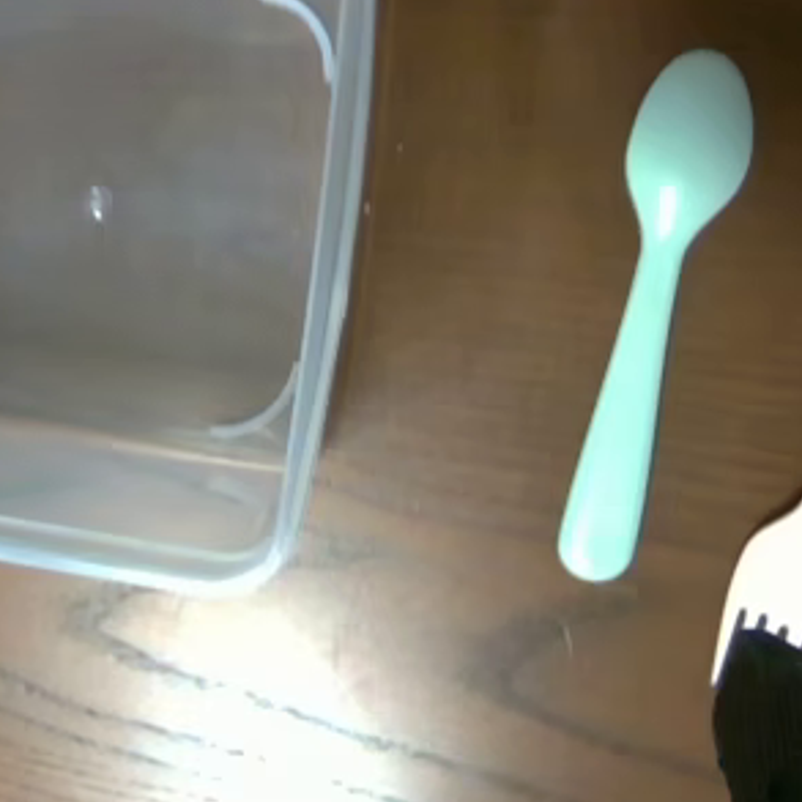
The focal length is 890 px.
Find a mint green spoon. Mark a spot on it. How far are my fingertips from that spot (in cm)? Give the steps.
Where the fingertips would meet: at (277, 695), depth ~ 9.5 cm
Mint green spoon: at (691, 135), depth ~ 25.3 cm
Forward = object depth - fingertip depth = 25.3 - 9.5 = 15.8 cm
Right of the fingertips ~ 11.8 cm
Down from the fingertips ~ -10.1 cm
Distance = sqrt(forward**2 + right**2 + down**2) = sqrt(15.8**2 + 11.8**2 + (-10.1)**2) = 22.2 cm
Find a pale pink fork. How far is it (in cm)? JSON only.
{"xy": [784, 578], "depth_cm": 25.8}
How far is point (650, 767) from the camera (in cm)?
27.3
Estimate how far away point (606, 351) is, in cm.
26.9
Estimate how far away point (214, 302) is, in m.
0.293
